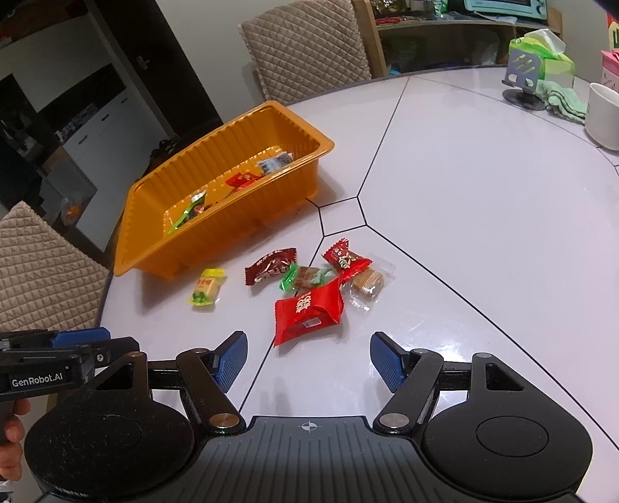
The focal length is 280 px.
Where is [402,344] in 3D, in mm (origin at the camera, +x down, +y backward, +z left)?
(59, -209, -73)

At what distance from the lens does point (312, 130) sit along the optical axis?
299mm

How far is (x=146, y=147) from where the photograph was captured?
7.901 ft

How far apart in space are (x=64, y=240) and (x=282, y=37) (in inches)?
41.60

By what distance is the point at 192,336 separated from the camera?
0.906ft

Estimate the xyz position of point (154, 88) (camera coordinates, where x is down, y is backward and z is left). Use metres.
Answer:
(-1.891, -2.310, 1.615)

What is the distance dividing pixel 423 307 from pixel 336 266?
8.2 cm

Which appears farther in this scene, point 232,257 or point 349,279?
point 232,257

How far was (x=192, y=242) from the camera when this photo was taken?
0.298 metres

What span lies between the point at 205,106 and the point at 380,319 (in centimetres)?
307.1

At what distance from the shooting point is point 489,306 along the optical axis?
200mm

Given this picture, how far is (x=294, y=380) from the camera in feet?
0.720

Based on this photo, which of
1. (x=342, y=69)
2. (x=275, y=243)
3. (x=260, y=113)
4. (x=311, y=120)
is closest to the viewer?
(x=275, y=243)

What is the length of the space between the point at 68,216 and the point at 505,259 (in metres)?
2.423

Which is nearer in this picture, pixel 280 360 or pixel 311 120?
pixel 280 360

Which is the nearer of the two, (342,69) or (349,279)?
(349,279)

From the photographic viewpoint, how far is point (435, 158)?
31.5cm

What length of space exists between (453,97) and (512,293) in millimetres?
377

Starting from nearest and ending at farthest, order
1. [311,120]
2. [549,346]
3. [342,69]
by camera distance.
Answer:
[549,346], [311,120], [342,69]

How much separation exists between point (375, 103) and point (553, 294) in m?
0.409

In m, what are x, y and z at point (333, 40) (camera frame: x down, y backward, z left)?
(-0.851, -0.838, -0.096)

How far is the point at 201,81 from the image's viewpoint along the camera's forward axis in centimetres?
112.9

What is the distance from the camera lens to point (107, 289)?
0.379m
